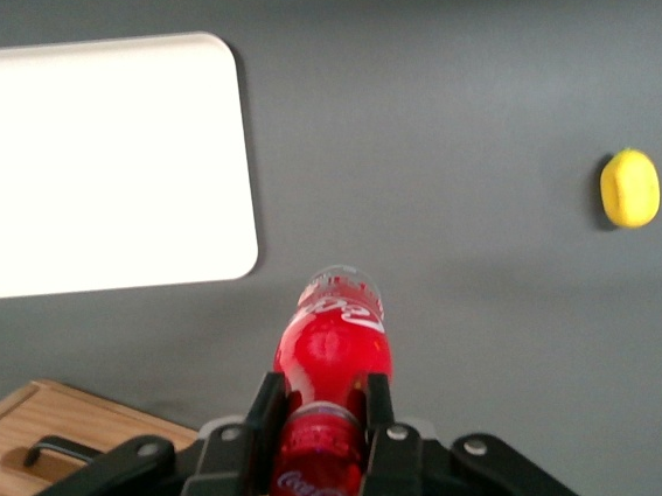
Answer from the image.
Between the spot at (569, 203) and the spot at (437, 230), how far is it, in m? It comes to 0.159 meters.
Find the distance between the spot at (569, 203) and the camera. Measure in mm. Close to 517 millimeters.
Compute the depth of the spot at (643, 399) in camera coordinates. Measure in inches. Roughly 22.5 inches from the viewpoint.
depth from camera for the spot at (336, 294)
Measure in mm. Roughly 207 millimeters.
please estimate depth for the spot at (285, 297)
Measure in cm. That's 54.2 centimeters.
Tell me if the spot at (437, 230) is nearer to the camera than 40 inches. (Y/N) Y.
